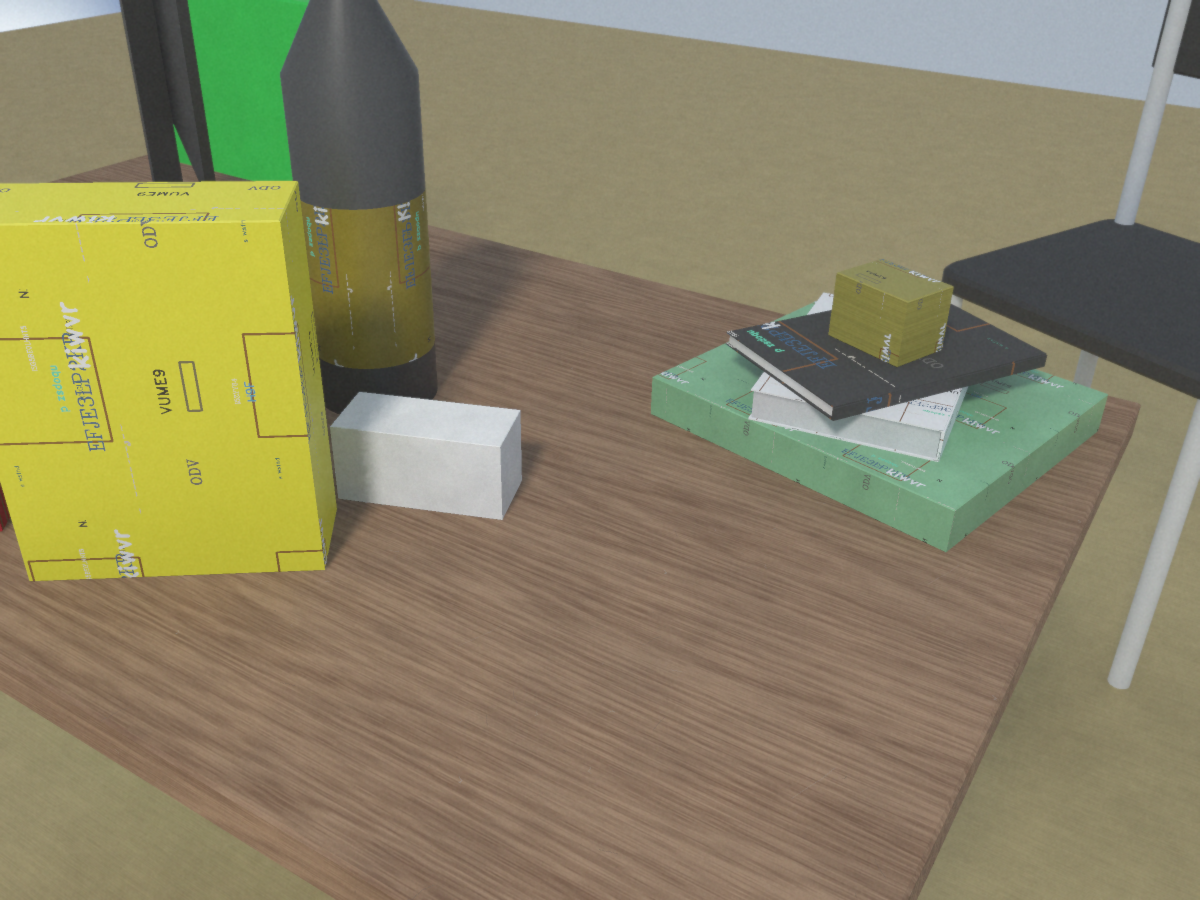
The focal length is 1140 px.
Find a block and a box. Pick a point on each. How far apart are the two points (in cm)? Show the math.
Block: pixel (428, 454), depth ≈ 69.6 cm
Box: pixel (161, 381), depth ≈ 59.2 cm
Difference across the image ≈ 12.9 cm
Depth difference = 69.6 − 59.2 = 10.4 cm
Distance = √(difference across the image² + depth difference²) = √(12.9² + 10.4²) = 16.6 cm
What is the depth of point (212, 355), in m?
0.59
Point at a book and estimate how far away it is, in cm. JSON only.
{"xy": [871, 379], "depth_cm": 74.6}
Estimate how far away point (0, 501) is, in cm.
68.8
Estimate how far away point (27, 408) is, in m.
0.59
